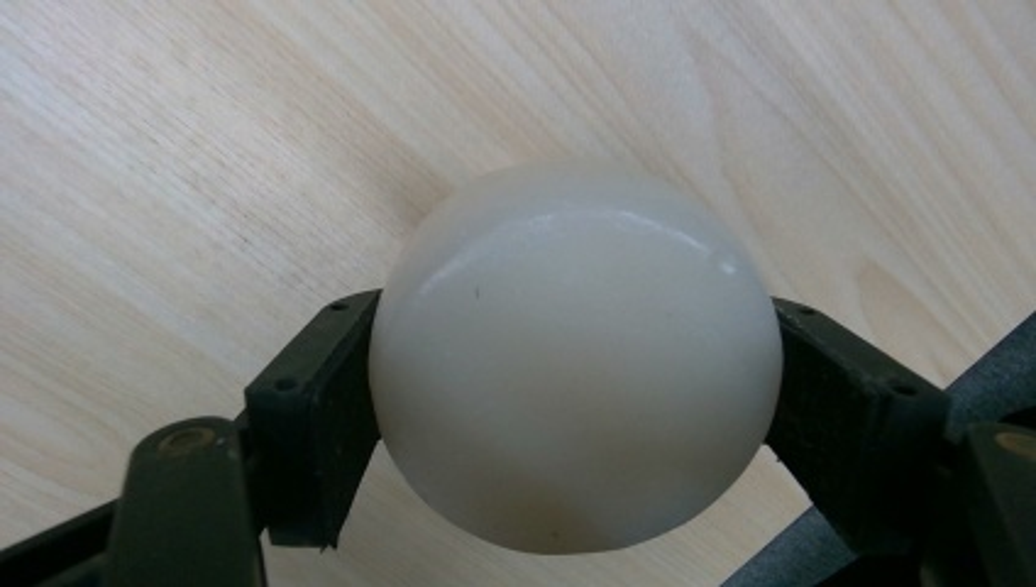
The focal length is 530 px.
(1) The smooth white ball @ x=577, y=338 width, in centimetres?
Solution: It's about 6.3 centimetres across.
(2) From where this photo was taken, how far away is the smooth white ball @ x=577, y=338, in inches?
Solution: Depth: 2.9 inches.
